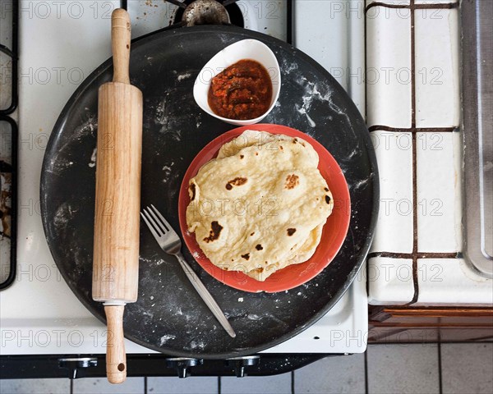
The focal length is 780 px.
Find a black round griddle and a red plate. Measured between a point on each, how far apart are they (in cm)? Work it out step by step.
Black round griddle: pixel (162, 183), depth ≈ 96.2 cm
Red plate: pixel (328, 232), depth ≈ 92.8 cm
Difference across the image ≈ 21.0 cm
Depth difference = 96.2 - 92.8 = 3.4 cm
Distance = sqrt(difference across the image^2 + depth difference^2) = sqrt(21.0^2 + 3.4^2) = 21.3 cm
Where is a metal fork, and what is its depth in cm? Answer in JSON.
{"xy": [175, 249], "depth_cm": 94.6}
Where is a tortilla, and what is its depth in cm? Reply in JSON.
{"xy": [259, 204], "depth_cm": 89.6}
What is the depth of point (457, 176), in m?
0.986
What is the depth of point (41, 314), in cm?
96.4
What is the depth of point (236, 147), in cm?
91.2
